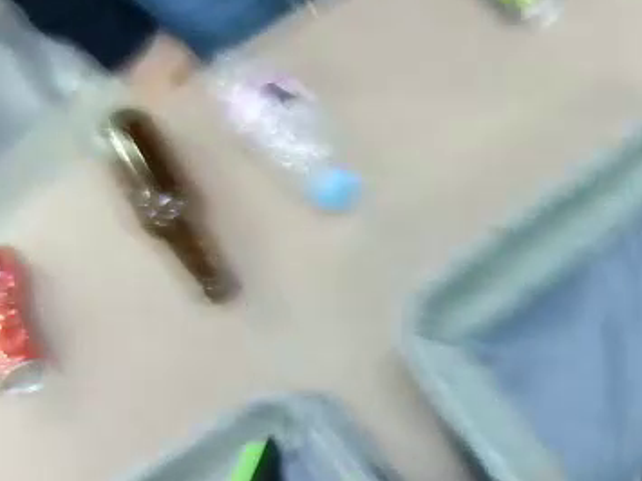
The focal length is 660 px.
[INFO] line length pixel 362,85 to pixel 615,46 (inches): 8
[INFO] real distance pixel 496,76 to pixel 373,405 (inches): 11
[INFO] pixel 362,85 distance from viewpoint (inches): 21
[INFO] estimated depth of pixel 6,355 (inches): 19
